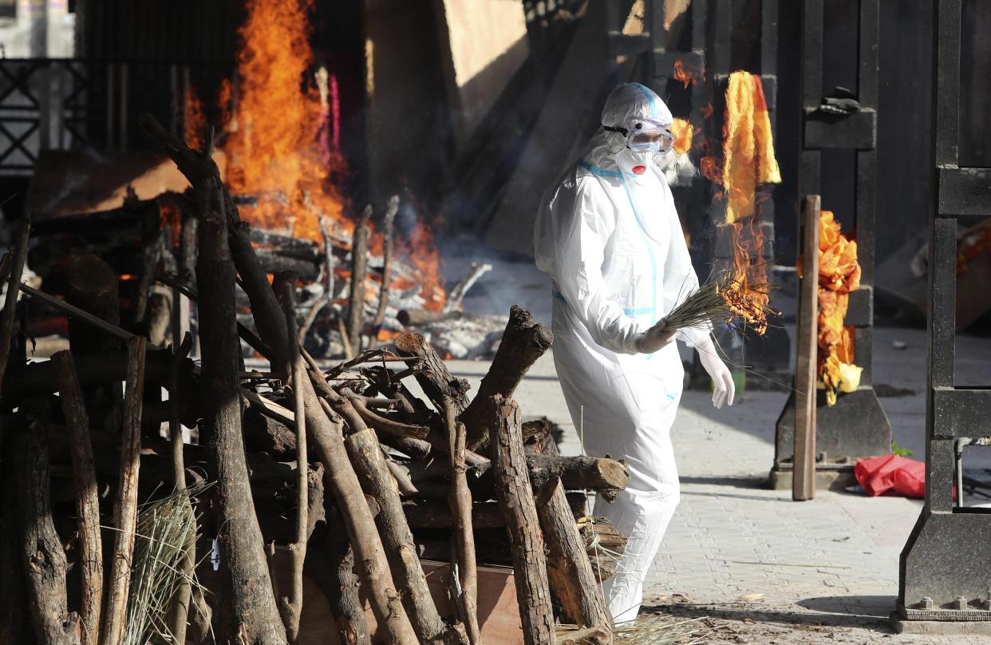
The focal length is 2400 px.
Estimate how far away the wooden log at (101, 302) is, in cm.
797.7
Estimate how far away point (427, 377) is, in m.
8.258
